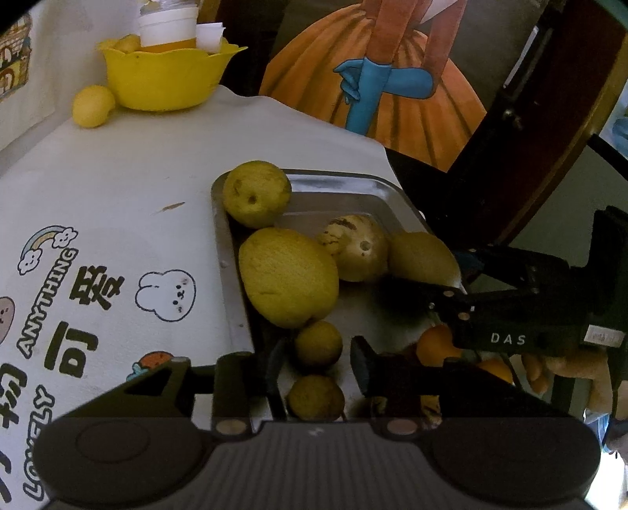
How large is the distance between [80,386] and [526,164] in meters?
0.93

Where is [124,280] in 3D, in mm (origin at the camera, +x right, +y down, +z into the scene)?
(-123, 5, 157)

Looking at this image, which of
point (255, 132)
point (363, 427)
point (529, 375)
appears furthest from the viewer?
point (255, 132)

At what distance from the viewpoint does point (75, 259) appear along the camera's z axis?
14.9cm

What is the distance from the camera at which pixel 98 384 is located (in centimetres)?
11.2

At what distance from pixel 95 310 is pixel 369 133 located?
74.9 centimetres

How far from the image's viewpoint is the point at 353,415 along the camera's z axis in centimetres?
15.3

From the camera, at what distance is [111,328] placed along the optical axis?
0.14 m

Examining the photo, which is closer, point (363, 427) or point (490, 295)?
point (363, 427)

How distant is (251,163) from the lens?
19.9cm

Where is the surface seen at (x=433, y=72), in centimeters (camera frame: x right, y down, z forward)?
(29.7, -50.6, 56.4)

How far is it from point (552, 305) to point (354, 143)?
38.1cm

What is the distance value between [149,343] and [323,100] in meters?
0.70

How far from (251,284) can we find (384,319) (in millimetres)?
104

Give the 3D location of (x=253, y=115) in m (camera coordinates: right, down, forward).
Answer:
(-0.094, -0.233, 0.382)

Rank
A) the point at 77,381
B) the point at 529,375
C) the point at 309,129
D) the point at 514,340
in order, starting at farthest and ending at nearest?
the point at 309,129 → the point at 529,375 → the point at 514,340 → the point at 77,381

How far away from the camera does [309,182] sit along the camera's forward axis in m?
0.28

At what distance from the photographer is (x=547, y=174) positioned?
1.771 feet

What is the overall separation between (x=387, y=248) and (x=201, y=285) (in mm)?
132

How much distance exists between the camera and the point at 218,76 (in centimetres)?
31.7

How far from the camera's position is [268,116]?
396 millimetres

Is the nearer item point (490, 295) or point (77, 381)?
point (77, 381)

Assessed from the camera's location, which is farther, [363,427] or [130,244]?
[130,244]
